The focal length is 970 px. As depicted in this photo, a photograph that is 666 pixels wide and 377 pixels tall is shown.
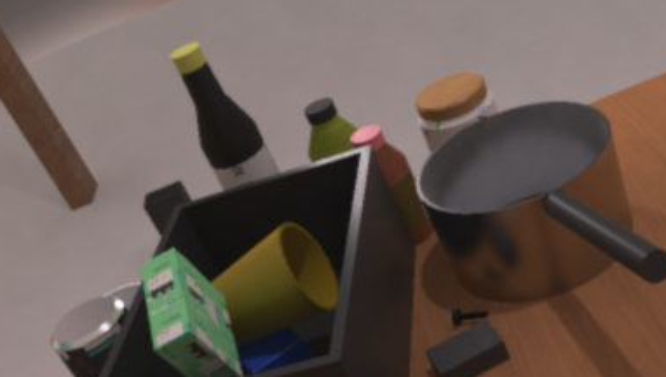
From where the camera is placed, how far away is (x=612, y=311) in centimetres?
74.0

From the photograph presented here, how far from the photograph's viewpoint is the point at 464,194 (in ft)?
2.96

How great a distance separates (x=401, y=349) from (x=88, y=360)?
0.830 ft

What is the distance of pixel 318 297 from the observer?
0.81 m

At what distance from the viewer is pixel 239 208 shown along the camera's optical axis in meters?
0.92

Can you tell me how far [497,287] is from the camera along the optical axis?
79.7 centimetres

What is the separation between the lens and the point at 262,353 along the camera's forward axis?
0.79m

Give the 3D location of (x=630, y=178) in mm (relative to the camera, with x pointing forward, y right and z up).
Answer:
(888, 276, 10)

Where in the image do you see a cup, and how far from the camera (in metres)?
(272, 288), 0.754 metres

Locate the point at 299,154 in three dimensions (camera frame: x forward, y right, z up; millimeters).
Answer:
(2944, -101, 101)

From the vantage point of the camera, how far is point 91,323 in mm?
795

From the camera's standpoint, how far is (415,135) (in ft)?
8.99
